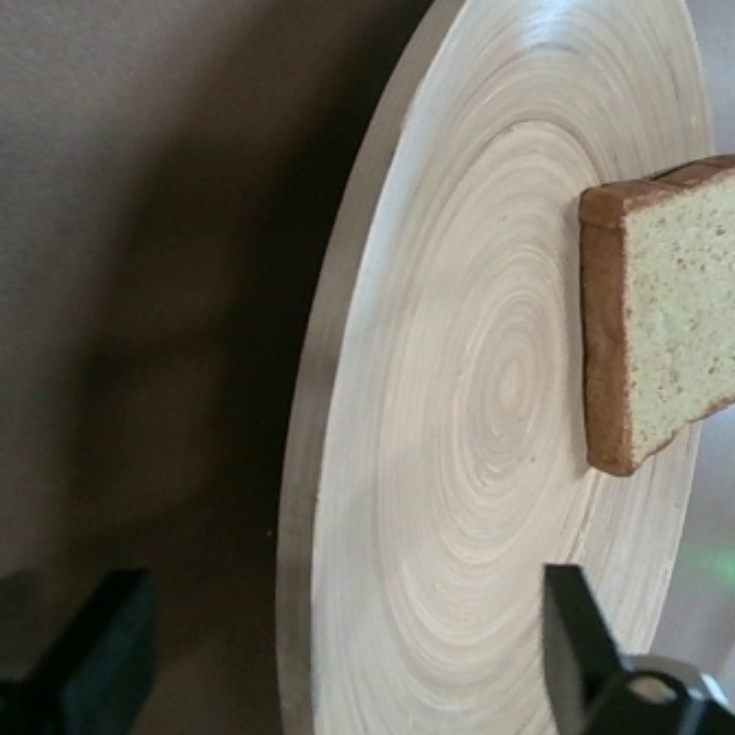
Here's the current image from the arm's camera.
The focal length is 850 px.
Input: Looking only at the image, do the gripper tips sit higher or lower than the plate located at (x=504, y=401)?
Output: Lower.
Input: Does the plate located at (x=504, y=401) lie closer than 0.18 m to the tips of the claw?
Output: Yes.
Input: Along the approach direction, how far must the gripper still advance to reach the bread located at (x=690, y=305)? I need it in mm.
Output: 187
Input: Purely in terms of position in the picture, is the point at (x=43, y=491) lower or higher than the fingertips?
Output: Higher.
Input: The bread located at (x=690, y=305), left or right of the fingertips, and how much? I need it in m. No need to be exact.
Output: right 0.13
